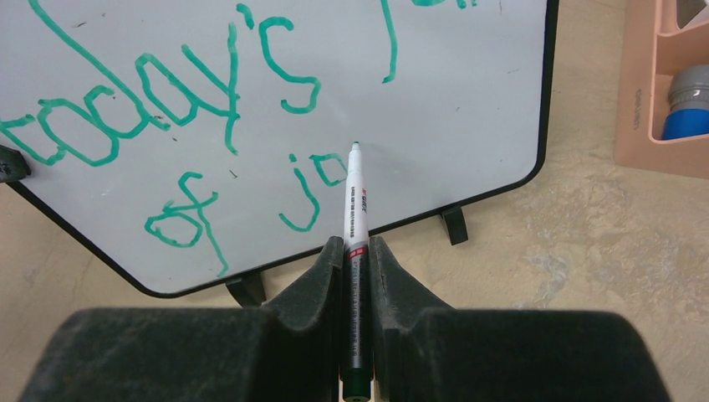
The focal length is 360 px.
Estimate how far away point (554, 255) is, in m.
0.264
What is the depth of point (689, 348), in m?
0.239
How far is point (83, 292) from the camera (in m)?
0.304
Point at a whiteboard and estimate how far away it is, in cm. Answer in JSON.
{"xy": [188, 108], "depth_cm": 18.0}
